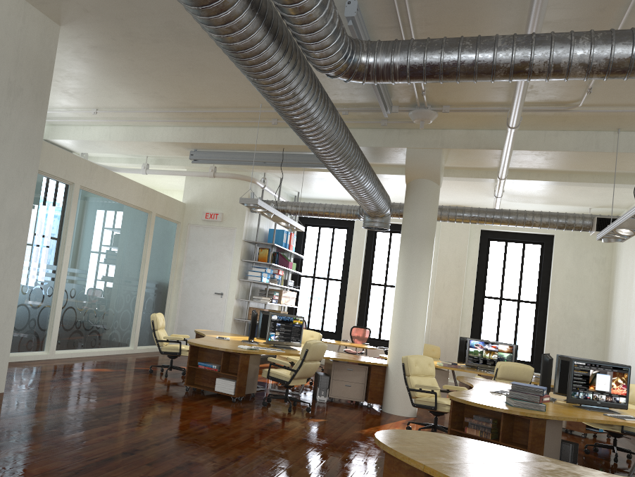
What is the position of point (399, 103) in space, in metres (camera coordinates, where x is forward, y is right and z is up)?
(9.20, 1.10, 1.88)

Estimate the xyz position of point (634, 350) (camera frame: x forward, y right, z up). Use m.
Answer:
(13.13, 5.72, -2.08)

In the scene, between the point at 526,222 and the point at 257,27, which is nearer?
the point at 257,27

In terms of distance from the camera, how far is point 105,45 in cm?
766

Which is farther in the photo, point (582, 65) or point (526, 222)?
point (526, 222)

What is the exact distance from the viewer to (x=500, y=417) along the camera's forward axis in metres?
7.13

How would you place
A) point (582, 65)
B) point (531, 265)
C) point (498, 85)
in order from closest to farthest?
point (582, 65), point (498, 85), point (531, 265)

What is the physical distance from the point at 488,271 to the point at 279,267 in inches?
444

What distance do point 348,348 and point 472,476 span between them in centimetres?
1381

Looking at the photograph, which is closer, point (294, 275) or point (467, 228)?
point (467, 228)

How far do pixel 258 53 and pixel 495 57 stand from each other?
176 cm

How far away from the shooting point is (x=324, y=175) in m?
13.7

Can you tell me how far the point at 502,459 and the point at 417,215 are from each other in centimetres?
675

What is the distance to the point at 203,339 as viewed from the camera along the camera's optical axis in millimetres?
9665

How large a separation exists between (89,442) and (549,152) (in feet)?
25.3

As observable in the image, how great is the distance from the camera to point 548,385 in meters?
8.31

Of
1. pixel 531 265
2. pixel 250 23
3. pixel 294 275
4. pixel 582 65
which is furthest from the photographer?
pixel 531 265

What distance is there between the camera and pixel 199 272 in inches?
563

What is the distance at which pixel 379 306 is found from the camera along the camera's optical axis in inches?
928

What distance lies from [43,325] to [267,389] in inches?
153

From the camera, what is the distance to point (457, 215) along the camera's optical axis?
12825 millimetres

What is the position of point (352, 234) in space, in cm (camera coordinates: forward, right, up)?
(1760, 90, 11)

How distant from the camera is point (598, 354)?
52.0 feet
